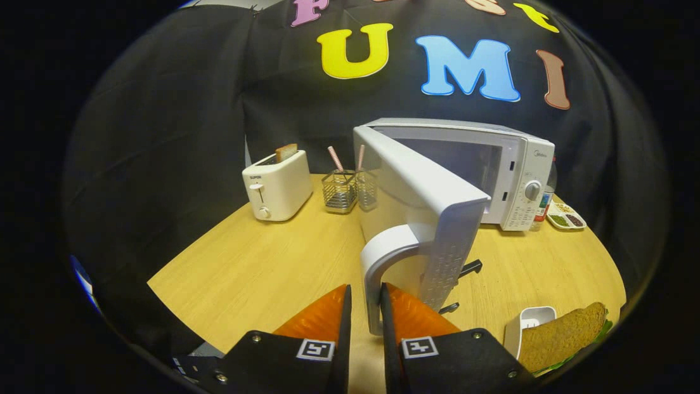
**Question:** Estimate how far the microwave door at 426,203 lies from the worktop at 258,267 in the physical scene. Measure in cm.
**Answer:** 39.2

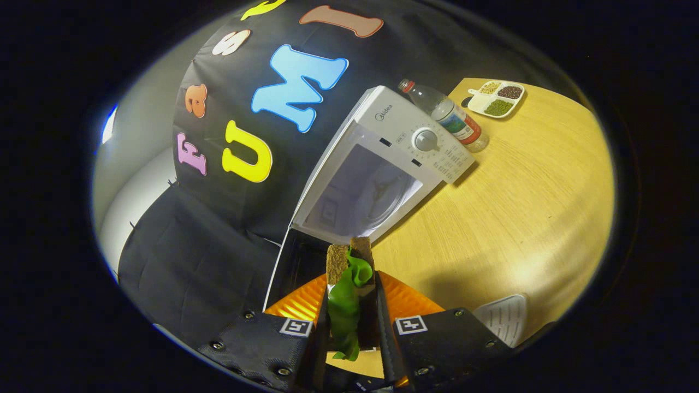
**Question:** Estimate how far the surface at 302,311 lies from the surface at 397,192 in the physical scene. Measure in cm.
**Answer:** 37.5

